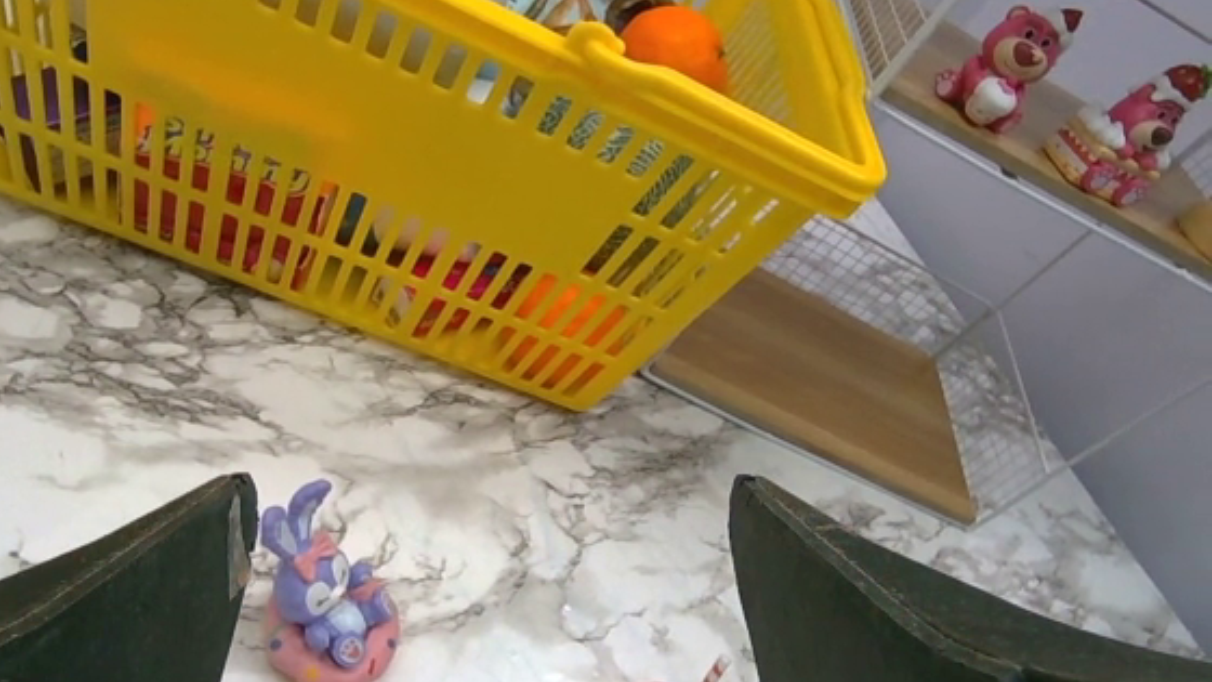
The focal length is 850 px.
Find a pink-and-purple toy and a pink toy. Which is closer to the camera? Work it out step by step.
Pink-and-purple toy: pixel (334, 618), depth ≈ 37.2 cm
Pink toy: pixel (1022, 48), depth ≈ 43.3 cm
Depths: 37.2 < 43.3
Closer: pink-and-purple toy
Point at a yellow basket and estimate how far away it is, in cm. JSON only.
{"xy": [444, 174], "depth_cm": 40.5}
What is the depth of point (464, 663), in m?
0.417
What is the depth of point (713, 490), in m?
0.567
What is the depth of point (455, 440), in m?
0.499
